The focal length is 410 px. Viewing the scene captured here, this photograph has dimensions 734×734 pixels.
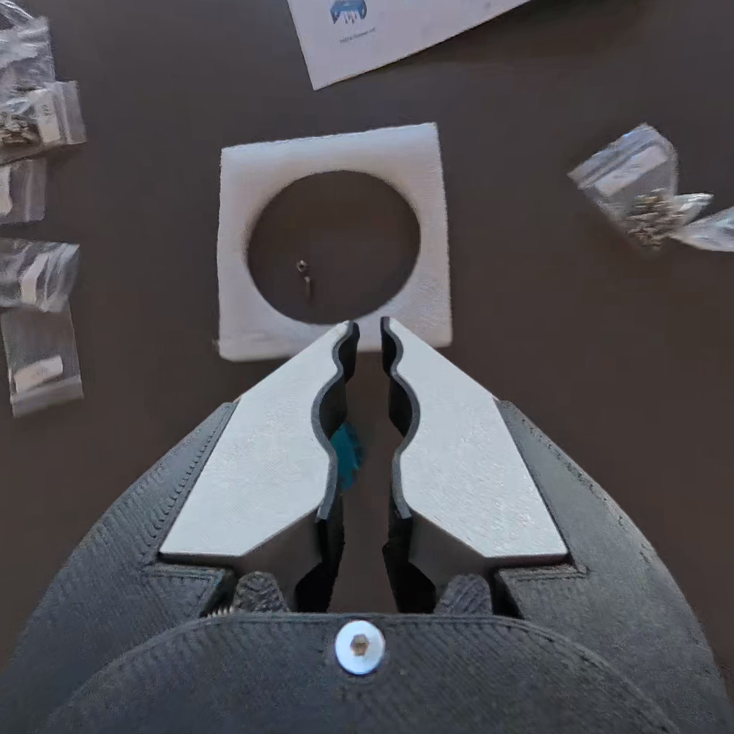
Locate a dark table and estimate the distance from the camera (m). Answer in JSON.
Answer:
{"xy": [571, 401], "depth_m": 0.197}

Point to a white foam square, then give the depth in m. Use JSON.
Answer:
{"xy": [333, 152], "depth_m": 0.217}

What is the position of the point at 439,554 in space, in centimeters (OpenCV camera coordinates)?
(1.2, 3.1, 6.9)

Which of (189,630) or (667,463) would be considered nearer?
(189,630)

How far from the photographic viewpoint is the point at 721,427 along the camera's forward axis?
7.37 inches

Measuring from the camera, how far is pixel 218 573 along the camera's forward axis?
0.063 m

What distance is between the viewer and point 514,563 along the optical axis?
0.064 m

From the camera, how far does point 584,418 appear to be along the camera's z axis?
19.5 centimetres

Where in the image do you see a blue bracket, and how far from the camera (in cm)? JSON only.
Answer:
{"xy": [347, 455], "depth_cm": 19.8}

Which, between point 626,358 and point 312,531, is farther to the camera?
point 626,358

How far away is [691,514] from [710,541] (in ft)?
0.044

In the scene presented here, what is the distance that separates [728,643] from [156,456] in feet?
0.915

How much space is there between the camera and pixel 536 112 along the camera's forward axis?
0.218 m

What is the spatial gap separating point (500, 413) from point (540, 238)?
15.1cm

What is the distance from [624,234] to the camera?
0.203 meters

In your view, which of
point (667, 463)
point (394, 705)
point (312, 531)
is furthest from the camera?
point (667, 463)

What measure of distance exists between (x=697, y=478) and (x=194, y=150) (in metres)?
0.312

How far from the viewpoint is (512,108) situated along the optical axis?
0.220 m

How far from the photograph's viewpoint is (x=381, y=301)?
0.215 meters

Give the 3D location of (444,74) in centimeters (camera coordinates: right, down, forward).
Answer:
(4.3, -16.4, 22.7)
